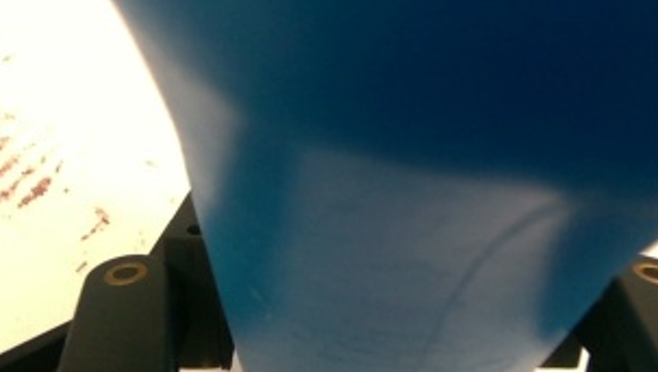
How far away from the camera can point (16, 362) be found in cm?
6.5

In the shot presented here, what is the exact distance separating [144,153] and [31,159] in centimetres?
4.9

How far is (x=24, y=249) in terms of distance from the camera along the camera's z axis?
0.181 m

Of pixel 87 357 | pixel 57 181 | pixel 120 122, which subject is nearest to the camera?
pixel 87 357

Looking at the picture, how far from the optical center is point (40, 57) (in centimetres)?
24.3

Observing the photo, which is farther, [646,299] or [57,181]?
[57,181]

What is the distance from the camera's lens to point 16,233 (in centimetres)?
18.4

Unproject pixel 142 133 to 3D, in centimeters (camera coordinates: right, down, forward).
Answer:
(-8.8, -2.5, 21.8)

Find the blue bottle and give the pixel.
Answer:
[418, 229]

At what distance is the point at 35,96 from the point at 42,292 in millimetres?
107

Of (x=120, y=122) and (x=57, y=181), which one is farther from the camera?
(x=120, y=122)

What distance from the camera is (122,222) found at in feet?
0.625

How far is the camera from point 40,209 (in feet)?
0.628

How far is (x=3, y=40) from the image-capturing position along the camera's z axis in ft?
0.817

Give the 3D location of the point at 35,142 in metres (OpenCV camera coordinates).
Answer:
(-0.135, -0.020, 0.211)

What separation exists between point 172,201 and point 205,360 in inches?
4.78

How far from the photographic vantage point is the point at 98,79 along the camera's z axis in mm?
236

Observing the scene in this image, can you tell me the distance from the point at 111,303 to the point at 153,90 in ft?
0.620
